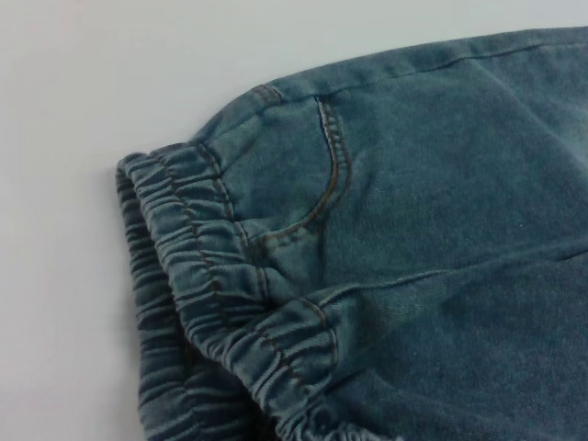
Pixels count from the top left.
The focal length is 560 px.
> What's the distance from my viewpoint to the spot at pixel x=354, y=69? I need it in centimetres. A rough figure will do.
35 cm
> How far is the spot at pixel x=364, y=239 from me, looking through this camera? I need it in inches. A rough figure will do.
11 in
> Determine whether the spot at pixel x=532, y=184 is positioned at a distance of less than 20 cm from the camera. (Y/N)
N
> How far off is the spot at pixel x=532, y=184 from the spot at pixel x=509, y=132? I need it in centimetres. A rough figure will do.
4 cm
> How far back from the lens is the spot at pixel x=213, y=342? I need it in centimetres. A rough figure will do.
24 cm
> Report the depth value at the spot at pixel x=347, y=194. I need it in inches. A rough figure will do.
12 in
